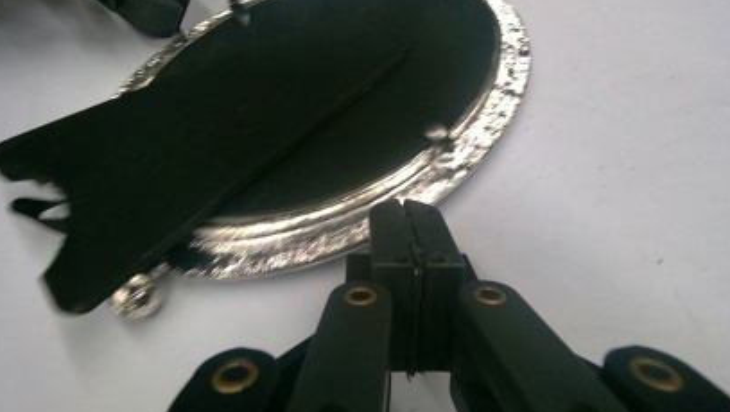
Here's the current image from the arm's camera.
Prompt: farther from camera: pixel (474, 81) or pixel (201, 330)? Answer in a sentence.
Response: Pixel (474, 81) lies farther out.

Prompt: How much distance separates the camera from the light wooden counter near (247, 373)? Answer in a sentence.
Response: I can't answer that: there isn't a light wooden counter in the photo.

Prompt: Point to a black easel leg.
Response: (167, 162)

